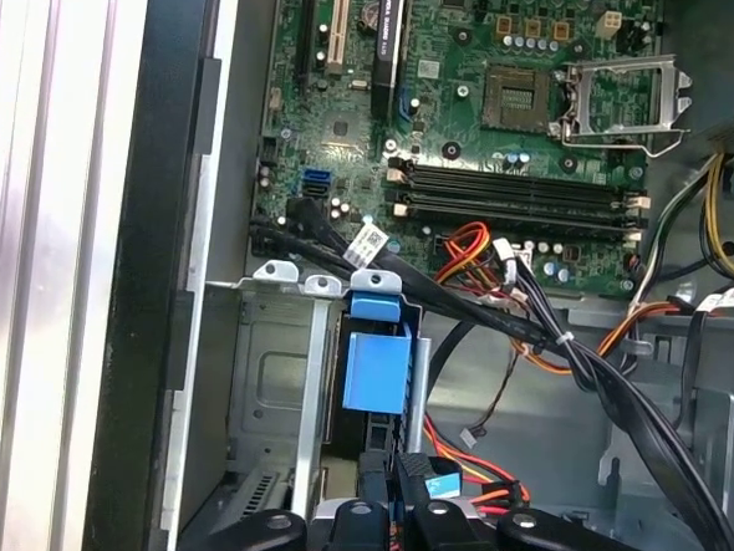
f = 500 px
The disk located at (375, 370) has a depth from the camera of 0.168 meters.
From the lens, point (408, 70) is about 0.319 meters away.
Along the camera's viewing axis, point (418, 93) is 0.317 meters out.
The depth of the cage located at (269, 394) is 0.318 meters.
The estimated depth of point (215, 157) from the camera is 0.160 meters.
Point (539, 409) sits 0.324 meters from the camera.
